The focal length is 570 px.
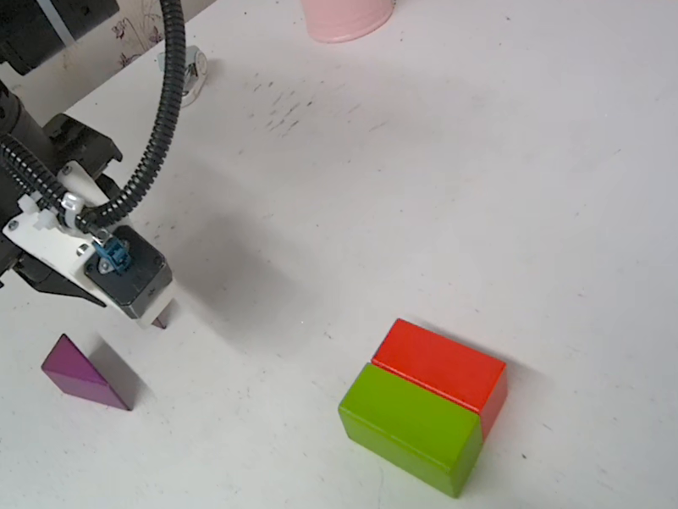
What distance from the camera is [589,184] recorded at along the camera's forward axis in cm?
38.8

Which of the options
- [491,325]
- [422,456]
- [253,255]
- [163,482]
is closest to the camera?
[422,456]

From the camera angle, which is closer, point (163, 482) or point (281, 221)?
point (163, 482)

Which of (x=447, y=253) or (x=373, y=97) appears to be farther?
(x=373, y=97)

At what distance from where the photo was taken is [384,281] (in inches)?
14.47

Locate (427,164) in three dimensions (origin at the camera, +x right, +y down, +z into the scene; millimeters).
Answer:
(63, -61, 434)

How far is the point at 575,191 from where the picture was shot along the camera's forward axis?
38.6 cm

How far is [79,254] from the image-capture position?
26.5cm

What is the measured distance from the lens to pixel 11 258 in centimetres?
28.9

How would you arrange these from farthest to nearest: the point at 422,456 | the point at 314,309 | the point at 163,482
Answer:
the point at 314,309 → the point at 163,482 → the point at 422,456

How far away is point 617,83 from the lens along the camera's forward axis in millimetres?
450

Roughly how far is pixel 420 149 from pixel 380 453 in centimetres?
23.6

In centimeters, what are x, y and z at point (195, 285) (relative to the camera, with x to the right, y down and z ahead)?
(-10.4, 2.1, 40.0)

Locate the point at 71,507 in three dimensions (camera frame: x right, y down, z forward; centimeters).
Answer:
(-15.1, 13.3, 30.3)

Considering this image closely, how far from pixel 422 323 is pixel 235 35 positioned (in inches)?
17.65

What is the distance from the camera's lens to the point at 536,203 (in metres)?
0.386

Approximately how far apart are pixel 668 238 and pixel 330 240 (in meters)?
0.199

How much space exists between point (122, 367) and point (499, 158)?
0.294 m

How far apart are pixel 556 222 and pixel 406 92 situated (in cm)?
18.7

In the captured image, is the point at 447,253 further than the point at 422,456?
Yes

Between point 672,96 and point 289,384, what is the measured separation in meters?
0.324

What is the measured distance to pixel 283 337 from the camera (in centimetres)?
35.3

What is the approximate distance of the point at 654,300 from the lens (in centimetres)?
32.3
